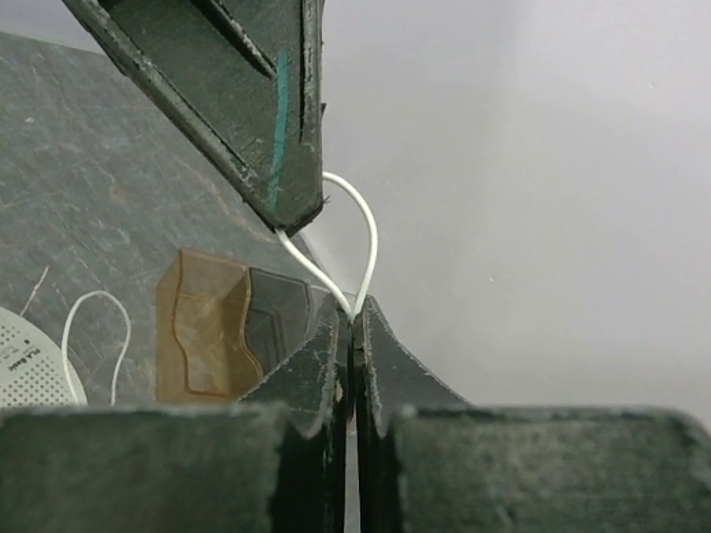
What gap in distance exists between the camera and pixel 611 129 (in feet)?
1.91

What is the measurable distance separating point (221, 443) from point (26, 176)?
0.62 meters

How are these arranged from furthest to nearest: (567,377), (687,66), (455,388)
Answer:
(455,388) → (567,377) → (687,66)

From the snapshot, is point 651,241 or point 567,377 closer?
point 651,241

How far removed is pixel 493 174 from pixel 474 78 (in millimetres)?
125

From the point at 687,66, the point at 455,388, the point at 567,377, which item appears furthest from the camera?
the point at 455,388

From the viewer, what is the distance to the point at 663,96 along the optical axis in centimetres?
54.9

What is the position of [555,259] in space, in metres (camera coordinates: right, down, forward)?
(0.236, -0.008, 0.630)

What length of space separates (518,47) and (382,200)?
0.27 m

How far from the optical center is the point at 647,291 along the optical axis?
576 millimetres

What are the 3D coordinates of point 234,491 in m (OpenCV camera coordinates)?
(-0.007, 0.013, 0.032)

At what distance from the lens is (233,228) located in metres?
0.72

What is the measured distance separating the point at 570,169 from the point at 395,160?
9.29 inches

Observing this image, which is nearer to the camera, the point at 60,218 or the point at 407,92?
the point at 60,218

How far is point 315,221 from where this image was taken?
828 mm

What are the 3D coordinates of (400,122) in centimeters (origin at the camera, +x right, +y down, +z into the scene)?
(6.2, -19.9, 73.2)

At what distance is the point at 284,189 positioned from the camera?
12.4cm

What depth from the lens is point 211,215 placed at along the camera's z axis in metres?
0.70

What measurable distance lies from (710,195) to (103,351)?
2.013 ft

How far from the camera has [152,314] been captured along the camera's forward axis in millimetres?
555

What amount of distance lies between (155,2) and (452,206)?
60.1cm

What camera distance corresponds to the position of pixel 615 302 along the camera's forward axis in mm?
595

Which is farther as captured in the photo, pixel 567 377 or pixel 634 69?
pixel 567 377
